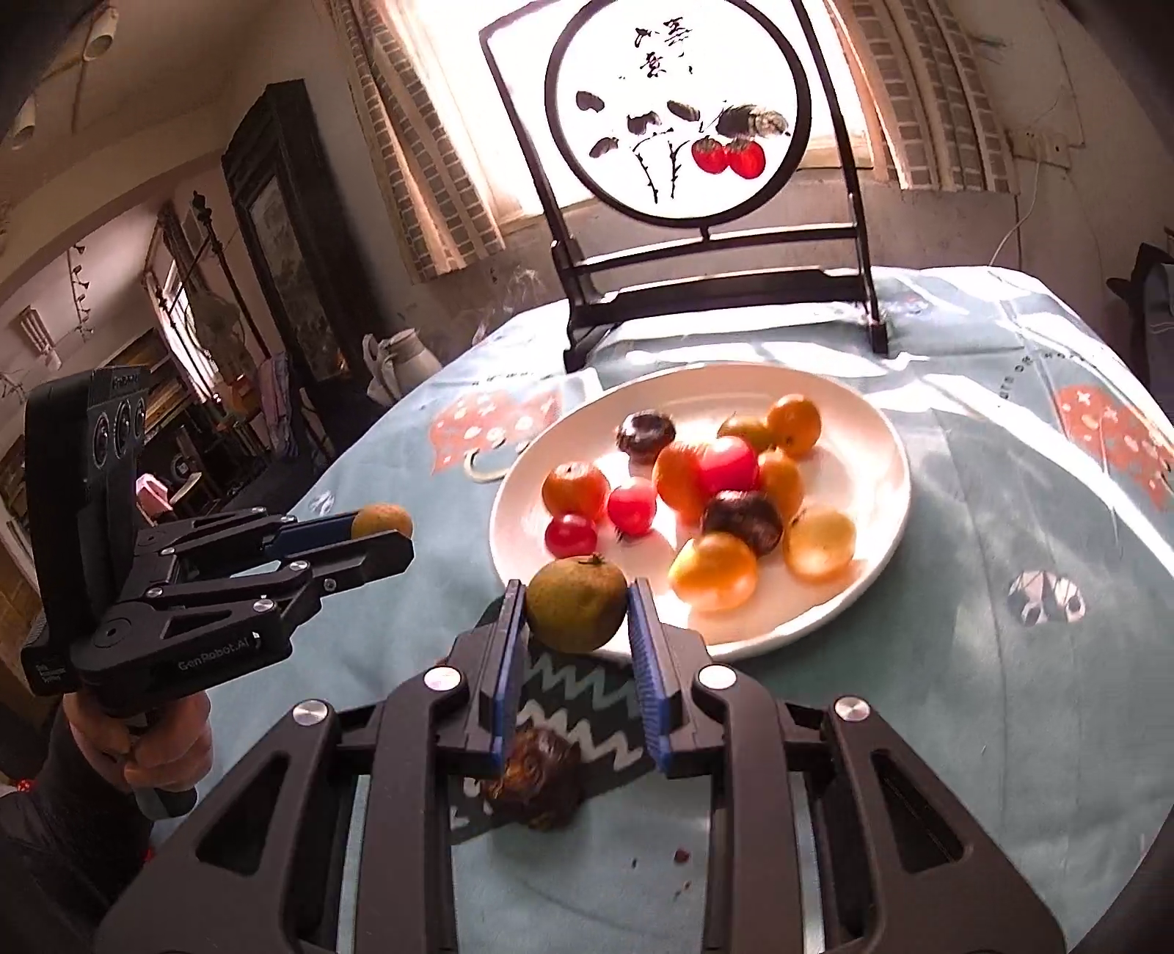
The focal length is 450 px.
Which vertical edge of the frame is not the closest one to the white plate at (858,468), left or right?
left
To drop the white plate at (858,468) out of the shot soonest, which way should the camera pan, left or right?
left
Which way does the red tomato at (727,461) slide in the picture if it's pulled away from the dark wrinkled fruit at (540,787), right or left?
right
